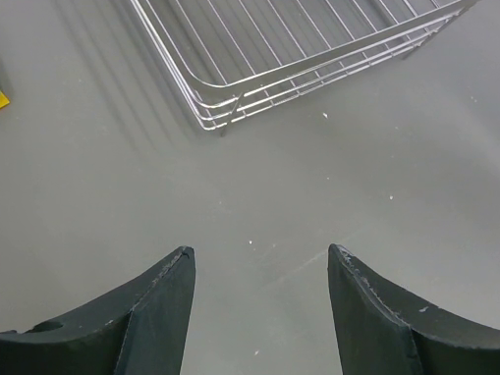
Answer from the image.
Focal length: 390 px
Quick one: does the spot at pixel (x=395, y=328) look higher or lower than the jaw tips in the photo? Lower
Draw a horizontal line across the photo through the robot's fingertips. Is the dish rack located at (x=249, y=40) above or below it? Above
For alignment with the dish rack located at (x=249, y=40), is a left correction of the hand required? Yes
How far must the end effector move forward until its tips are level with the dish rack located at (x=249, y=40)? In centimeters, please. 31.3
